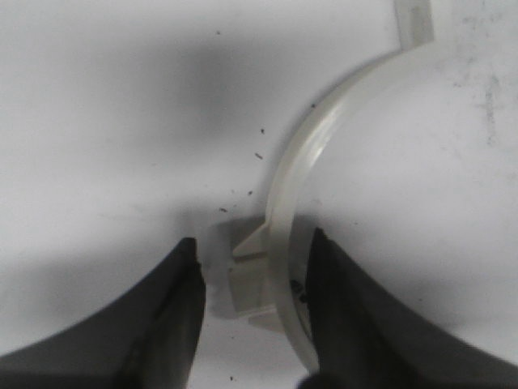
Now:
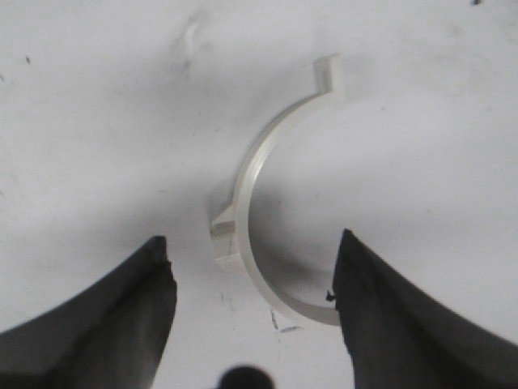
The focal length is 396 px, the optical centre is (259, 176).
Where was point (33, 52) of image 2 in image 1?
out of view
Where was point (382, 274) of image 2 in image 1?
on the gripper
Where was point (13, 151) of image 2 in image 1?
out of view
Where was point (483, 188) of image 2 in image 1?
out of view
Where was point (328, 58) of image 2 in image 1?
out of view
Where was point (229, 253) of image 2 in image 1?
moved
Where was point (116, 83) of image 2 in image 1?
out of view
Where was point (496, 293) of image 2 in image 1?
out of view
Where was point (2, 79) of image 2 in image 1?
out of view
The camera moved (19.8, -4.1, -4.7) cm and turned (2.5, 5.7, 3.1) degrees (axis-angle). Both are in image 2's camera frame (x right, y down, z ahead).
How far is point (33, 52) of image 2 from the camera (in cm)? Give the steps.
Match in image 1: out of view, so can't triangulate
Depth ≈ 17.8 cm
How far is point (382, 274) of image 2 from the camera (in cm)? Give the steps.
Match in image 1: it moves with the camera, so can't triangulate
Depth ≈ 9.6 cm
